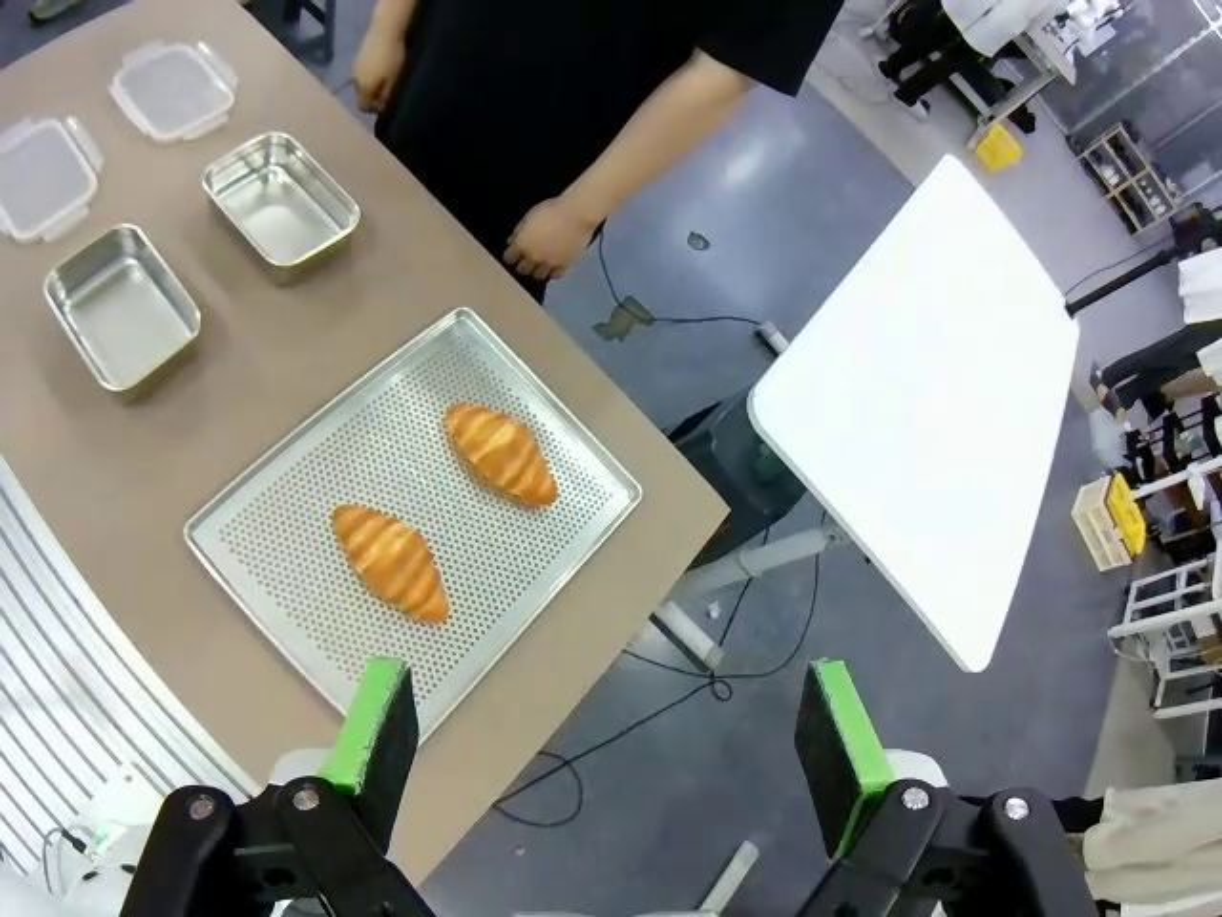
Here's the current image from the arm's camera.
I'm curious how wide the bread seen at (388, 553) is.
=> Probably around 0.072 metres.
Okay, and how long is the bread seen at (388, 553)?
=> close to 0.126 metres
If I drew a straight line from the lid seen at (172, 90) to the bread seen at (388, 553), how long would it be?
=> Just about 0.706 metres.
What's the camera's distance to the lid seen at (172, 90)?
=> 0.690 metres.
